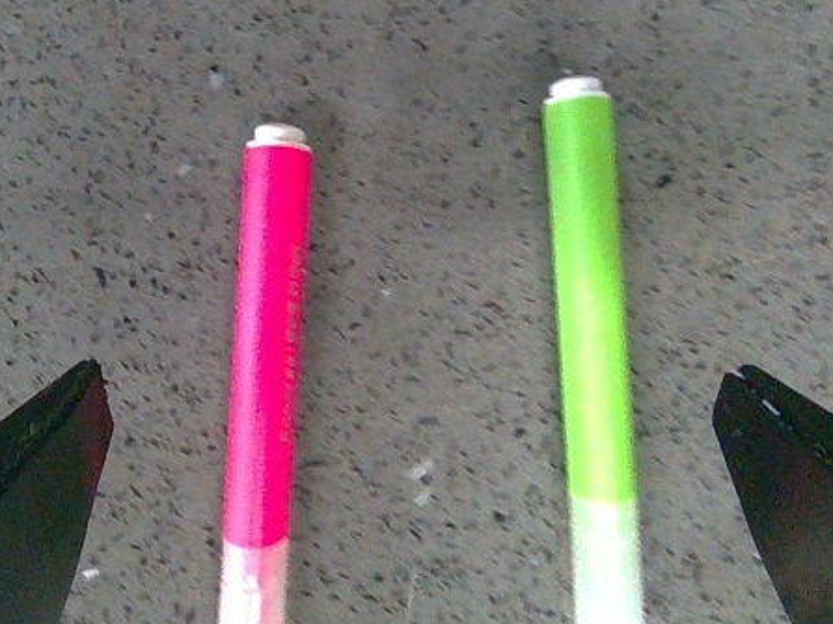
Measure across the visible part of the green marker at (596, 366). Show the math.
Real size ≈ 1.5 cm
Edges: (561, 369), (628, 365)
Size in the image = √((628 - 561)² + (369 - 365)²) = 67 px
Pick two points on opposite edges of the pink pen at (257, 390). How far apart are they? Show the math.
Real size ≈ 1.4 cm
Edges: (232, 389), (295, 393)
Size in the image = √((295 - 232)² + (393 - 389)²) = 63 px
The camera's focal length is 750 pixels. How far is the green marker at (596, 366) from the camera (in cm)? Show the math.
Distance = focal length × real size / size in the image = 750 × 1.5 / 67 = 16.8 cm
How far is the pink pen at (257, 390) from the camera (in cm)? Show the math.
Distance = focal length × real size / size in the image = 750 × 1.4 / 63 = 16.7 cm
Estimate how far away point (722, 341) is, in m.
0.173
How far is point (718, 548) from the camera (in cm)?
16.9
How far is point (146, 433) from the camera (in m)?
0.178
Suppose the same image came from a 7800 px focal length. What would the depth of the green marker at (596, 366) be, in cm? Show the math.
Distance = focal length × real size / size in the image = 7800 × 1.5 / 67 = 174.6 cm
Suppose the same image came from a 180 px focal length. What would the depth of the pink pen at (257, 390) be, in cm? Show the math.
Distance = focal length × real size / size in the image = 180 × 1.4 / 63 = 4.0 cm
